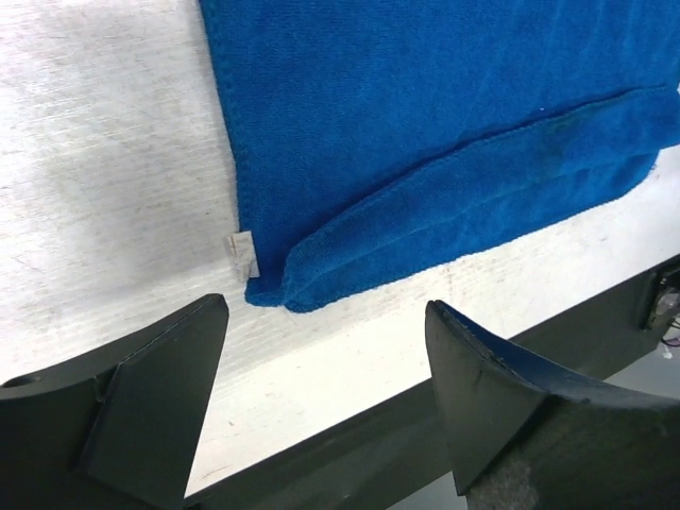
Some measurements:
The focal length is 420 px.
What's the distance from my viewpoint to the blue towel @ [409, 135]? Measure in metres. That's 0.191 m.
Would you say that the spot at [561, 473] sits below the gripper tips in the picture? Yes.
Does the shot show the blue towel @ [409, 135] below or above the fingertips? In the shot, the blue towel @ [409, 135] is above the fingertips.
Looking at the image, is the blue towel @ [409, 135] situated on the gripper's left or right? That's right.
